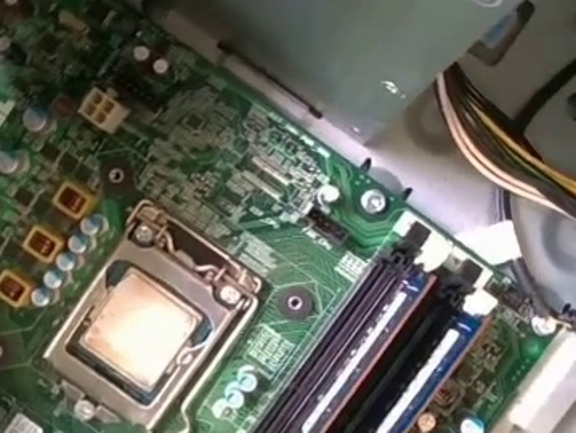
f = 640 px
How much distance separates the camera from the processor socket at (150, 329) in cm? 21.0
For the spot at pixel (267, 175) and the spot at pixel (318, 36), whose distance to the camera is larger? spot at pixel (267, 175)
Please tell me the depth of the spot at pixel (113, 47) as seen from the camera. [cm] 21.7
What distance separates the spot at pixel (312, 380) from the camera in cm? 21.0
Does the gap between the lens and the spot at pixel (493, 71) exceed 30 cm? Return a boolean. false
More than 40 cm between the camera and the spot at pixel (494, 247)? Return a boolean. false
